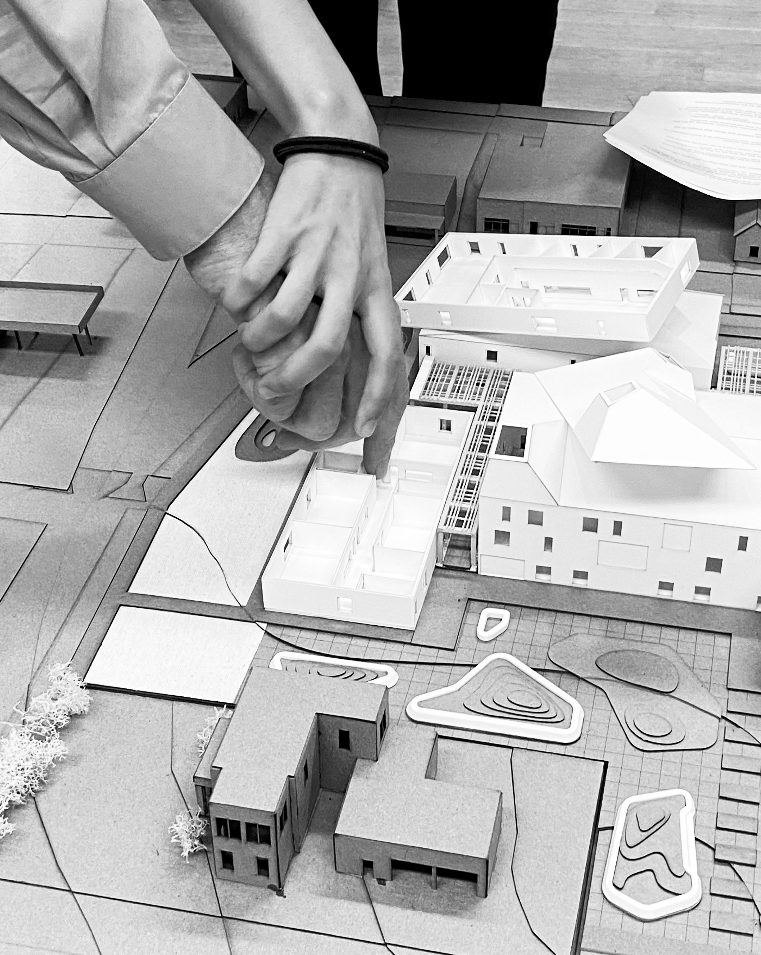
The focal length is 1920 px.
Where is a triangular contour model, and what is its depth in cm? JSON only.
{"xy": [502, 703], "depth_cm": 135.1}
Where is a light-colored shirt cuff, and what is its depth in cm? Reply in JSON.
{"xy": [180, 175], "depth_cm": 98.5}
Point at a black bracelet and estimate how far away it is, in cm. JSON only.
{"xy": [331, 149], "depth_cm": 107.7}
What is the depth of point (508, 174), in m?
1.85
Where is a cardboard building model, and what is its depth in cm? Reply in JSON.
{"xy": [340, 759], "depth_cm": 126.8}
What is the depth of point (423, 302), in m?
1.62
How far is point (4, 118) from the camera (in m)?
0.97
